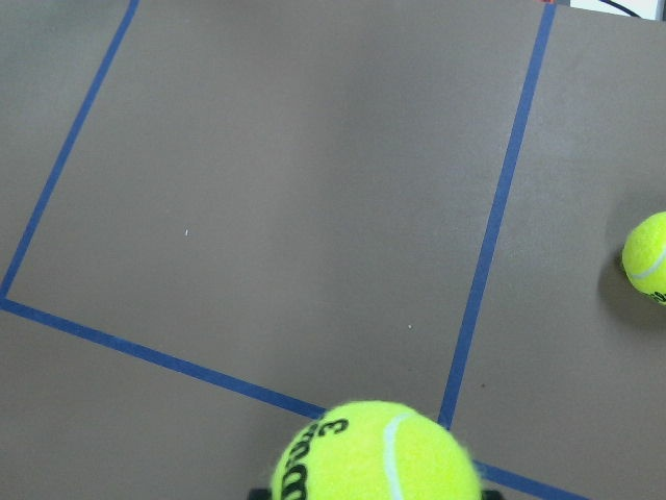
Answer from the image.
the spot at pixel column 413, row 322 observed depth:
15 inches
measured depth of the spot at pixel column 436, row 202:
16 inches
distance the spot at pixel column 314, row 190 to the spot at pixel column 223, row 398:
7 inches
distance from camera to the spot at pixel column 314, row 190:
16 inches
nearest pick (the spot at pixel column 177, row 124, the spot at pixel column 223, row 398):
The spot at pixel column 223, row 398
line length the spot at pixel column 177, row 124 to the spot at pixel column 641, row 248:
16 inches
